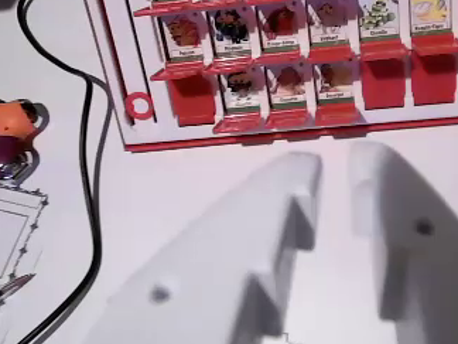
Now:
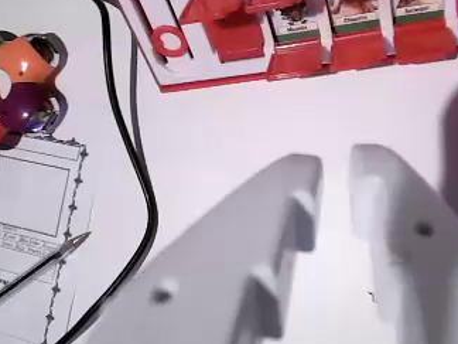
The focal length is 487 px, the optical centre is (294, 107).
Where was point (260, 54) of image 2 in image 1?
[211, 121]
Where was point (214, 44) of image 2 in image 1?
[175, 110]
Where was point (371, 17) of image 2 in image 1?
[300, 99]
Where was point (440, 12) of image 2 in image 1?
[351, 97]
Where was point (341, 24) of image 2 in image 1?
[277, 103]
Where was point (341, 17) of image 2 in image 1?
[277, 97]
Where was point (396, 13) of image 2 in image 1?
[319, 96]
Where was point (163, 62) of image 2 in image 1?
[131, 124]
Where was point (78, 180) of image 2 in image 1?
[34, 226]
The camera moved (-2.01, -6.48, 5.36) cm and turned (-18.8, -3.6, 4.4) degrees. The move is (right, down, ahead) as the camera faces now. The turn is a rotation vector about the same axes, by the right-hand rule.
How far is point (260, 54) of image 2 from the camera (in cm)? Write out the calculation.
Same point in image 1: (211, 121)
Lens distortion: small
Without the rotation = (211, 121) rotated by (18.8, 3.6, -4.4) degrees = (235, -37)
Shift in y = -37 − 54 = -91 px
Pixels from centre = -37 − 107 = -144 px
Depth = (focal length × move down − pixels from centre × move ahead) / shift = (487 × (-6.48) − (-144) × 5.36) / (-91) = (-3155.76 − (-771.84)) / (-91) = -2383.92 / (-91) = 26.2 cm
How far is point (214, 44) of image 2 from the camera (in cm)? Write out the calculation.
Same point in image 1: (175, 110)
Lens distortion: small
Without the rotation = (175, 110) rotated by (18.8, 3.6, -4.4) degrees = (196, -46)
Shift in y = -46 − 44 = -90 px
Pixels from centre = -46 − 107 = -153 px
Depth = (focal length × move down − pixels from centre × move ahead) / shift = (487 × (-6.48) − (-153) × 5.36) / (-90) = (-3155.76 − (-820.08)) / (-90) = -2335.68 / (-90) = 26.0 cm
